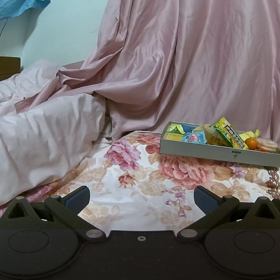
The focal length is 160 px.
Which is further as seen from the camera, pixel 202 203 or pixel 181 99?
pixel 181 99

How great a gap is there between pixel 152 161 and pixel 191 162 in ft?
0.331

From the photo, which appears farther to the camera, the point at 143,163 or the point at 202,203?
the point at 143,163

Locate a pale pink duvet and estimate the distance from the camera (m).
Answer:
(21, 140), 0.236 m

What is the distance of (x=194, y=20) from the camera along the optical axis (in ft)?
1.679

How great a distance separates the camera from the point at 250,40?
484mm

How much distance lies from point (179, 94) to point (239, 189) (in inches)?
19.33

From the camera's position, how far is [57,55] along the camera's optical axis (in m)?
0.872

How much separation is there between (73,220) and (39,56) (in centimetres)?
128.9

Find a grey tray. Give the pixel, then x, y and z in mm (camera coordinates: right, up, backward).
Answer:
[222, 153], at (190, -29, -338)

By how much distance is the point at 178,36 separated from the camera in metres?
0.539

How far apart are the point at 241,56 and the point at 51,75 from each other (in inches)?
34.11

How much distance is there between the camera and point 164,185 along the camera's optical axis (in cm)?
36.5

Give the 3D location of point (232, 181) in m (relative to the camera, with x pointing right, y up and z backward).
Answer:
(0.242, -0.106, -0.360)

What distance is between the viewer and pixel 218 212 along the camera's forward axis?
2.78 inches

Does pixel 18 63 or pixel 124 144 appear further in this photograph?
pixel 18 63

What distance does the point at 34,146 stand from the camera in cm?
26.0

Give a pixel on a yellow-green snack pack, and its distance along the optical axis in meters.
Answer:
(229, 135), 0.357 meters

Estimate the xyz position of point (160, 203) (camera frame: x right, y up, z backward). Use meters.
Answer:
(0.040, -0.125, -0.301)

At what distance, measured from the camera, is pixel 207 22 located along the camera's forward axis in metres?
0.591

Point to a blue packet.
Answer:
[195,136]
